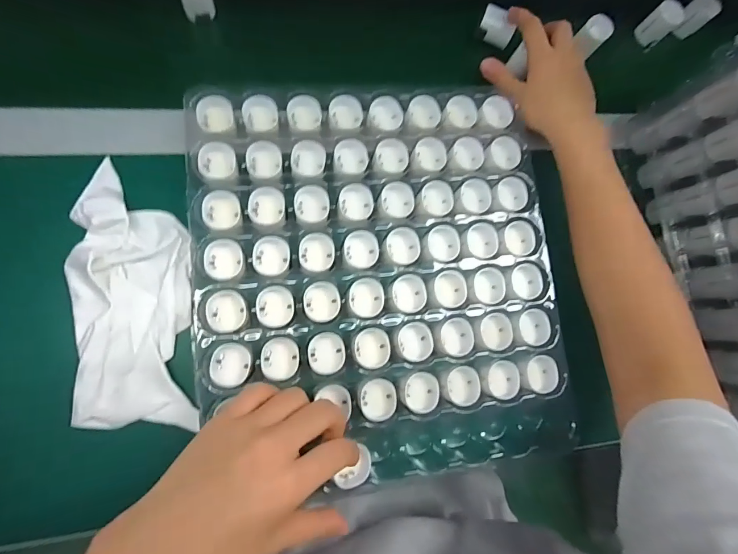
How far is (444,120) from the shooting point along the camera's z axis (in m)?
0.355

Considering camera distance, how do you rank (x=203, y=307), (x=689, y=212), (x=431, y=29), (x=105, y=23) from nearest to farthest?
(x=203, y=307), (x=689, y=212), (x=105, y=23), (x=431, y=29)

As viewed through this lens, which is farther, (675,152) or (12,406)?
(675,152)

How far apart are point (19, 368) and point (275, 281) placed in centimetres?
23.0

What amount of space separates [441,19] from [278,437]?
0.626 m

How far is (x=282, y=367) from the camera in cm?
29.9

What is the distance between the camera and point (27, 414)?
1.051 ft

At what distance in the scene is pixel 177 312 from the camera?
31.4 cm

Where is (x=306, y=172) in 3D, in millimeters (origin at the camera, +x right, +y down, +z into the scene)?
(-53, -89, 326)

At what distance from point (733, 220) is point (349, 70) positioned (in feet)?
1.822

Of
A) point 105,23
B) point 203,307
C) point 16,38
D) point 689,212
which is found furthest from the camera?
point 105,23

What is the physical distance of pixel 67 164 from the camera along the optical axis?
351mm

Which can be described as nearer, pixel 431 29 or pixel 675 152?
pixel 675 152

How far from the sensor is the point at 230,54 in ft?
1.967

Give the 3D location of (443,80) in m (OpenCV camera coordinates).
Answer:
(0.119, -0.312, 0.609)

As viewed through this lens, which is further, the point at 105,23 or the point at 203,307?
the point at 105,23

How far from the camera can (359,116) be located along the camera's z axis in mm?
338

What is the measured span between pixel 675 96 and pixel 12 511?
67.3cm

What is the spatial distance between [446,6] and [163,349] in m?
0.604

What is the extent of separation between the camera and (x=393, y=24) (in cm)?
61.0

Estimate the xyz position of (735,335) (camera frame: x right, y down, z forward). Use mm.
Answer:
(322, 51, 337)

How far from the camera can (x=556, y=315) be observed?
330 mm
